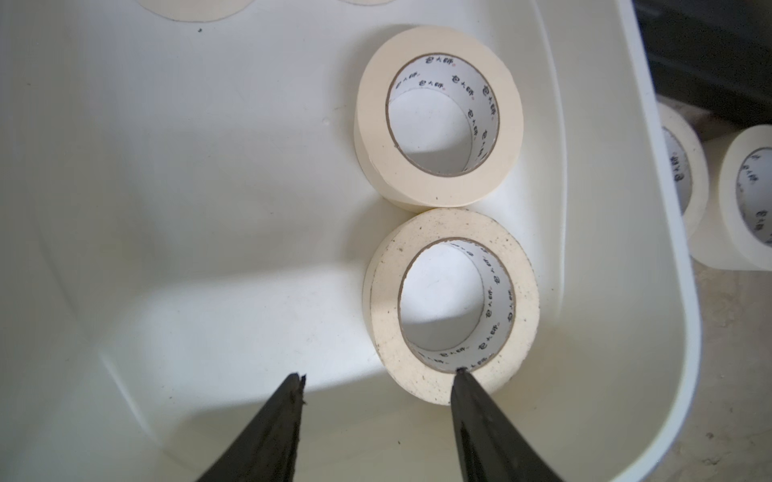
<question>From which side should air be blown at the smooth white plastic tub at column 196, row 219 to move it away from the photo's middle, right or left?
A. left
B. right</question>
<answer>B</answer>
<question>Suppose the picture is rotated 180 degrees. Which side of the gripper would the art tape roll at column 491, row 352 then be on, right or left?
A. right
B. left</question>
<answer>B</answer>
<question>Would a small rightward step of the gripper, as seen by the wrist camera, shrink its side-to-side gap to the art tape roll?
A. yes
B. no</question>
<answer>A</answer>
